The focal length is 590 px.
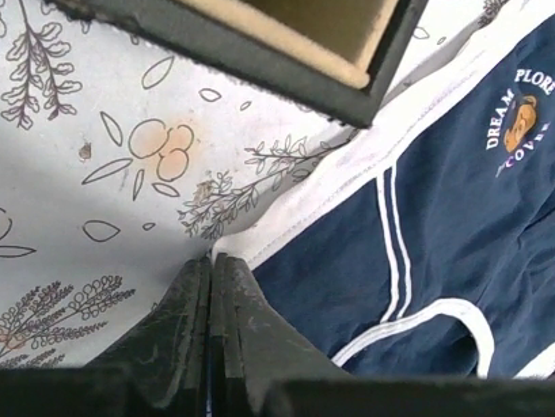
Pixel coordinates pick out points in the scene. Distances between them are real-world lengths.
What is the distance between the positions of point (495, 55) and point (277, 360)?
0.151 m

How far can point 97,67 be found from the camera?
0.358 feet

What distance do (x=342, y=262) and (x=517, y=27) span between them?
9.5cm

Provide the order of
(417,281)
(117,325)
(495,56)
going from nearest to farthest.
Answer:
(117,325), (495,56), (417,281)

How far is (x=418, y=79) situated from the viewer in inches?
7.00

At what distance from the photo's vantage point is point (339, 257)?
0.183 meters

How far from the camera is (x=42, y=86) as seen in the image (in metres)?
0.104

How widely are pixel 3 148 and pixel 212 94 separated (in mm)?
47

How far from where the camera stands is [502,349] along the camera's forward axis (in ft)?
0.968

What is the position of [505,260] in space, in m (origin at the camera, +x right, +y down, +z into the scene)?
(0.097, 0.022, 0.259)

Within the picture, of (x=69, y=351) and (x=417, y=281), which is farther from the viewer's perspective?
(x=417, y=281)

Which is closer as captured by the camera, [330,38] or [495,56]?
[330,38]

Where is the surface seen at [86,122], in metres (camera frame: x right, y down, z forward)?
(-0.038, -0.017, 0.113)

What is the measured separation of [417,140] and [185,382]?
0.135m

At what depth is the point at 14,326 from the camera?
121 mm

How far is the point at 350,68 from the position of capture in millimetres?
84

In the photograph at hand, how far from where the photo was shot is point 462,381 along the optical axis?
3.5 cm

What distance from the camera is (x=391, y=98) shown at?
0.568 ft

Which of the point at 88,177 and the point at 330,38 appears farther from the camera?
the point at 88,177

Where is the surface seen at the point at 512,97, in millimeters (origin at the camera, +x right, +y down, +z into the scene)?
(82, -39, 211)

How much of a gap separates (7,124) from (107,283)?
46mm

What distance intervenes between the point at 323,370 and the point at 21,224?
2.69 inches

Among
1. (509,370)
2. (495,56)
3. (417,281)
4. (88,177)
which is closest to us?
(88,177)
